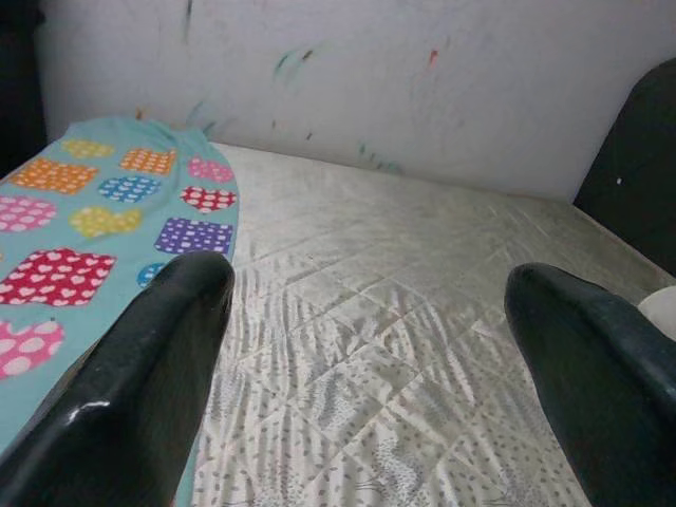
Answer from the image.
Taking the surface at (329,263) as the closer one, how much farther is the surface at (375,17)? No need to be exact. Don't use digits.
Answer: Thirty-nine centimetres
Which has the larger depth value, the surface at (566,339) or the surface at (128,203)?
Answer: The surface at (128,203)
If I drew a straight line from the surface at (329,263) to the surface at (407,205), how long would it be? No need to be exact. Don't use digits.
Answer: Forty-six centimetres
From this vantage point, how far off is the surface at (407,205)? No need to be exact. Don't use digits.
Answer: One hundred twenty-four centimetres
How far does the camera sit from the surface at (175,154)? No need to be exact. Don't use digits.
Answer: One hundred thirteen centimetres
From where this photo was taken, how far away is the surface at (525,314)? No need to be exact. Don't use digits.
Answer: Nine centimetres
